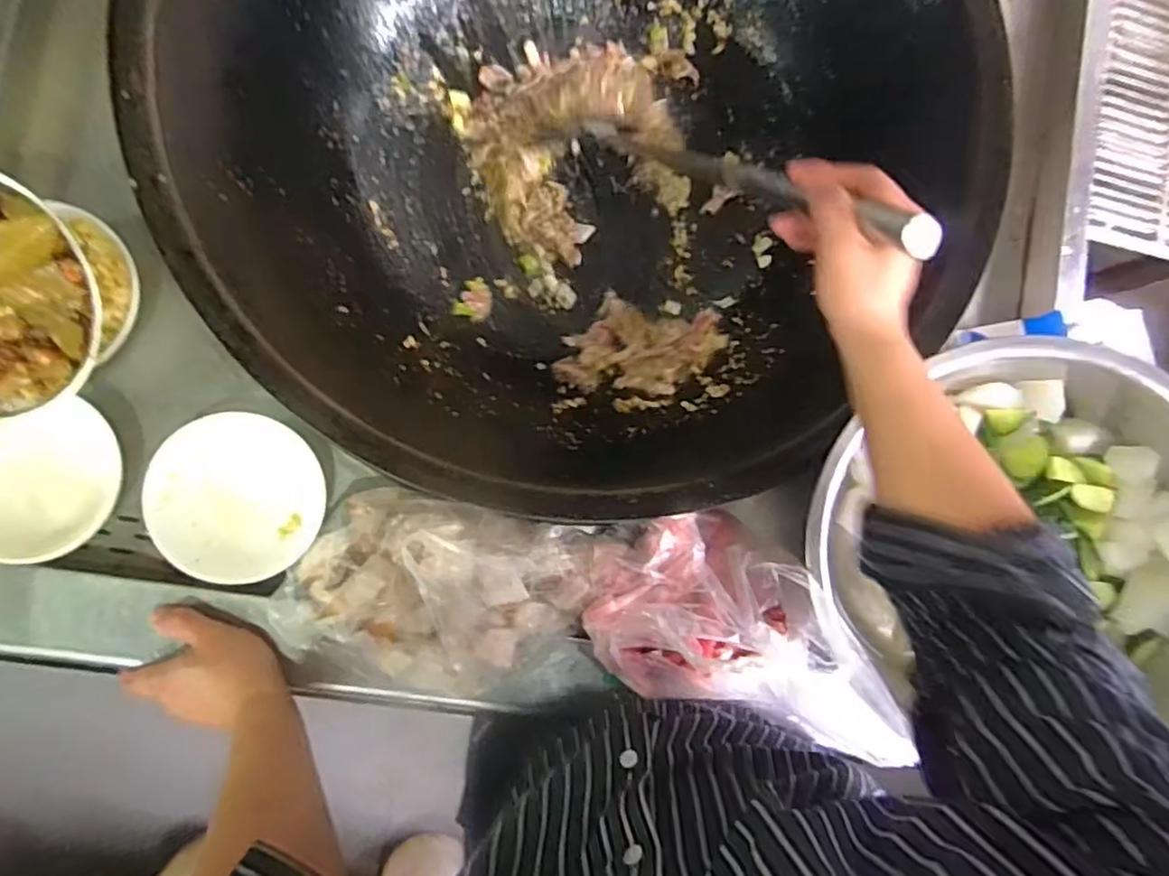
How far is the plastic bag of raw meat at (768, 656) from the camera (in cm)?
58.5
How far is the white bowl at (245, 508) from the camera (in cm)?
62.2
